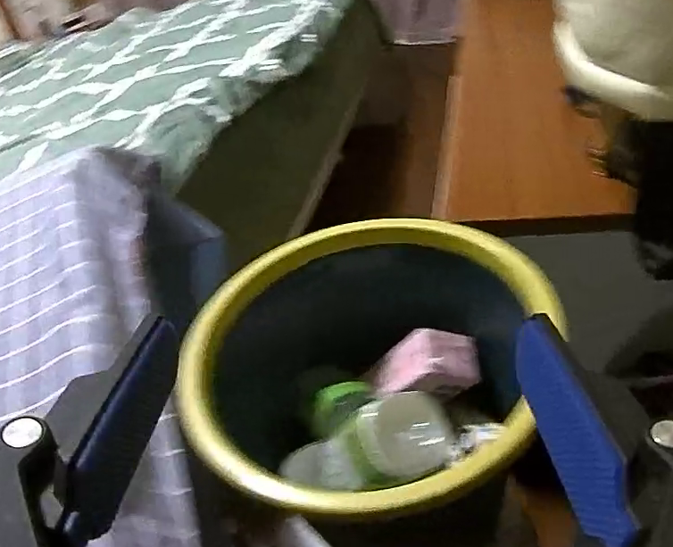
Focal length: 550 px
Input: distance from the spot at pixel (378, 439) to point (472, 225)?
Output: Estimated: 35.6 cm.
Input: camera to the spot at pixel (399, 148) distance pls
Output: 202.7 cm, roughly.
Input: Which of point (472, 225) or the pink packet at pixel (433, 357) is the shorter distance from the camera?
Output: the pink packet at pixel (433, 357)
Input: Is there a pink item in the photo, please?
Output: Yes, there is a pink item in the photo.
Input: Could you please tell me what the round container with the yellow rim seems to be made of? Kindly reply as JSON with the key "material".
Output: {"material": "plastic"}
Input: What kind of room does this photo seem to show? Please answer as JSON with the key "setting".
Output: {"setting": "bedroom"}
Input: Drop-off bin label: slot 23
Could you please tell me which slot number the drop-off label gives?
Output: Slot 23
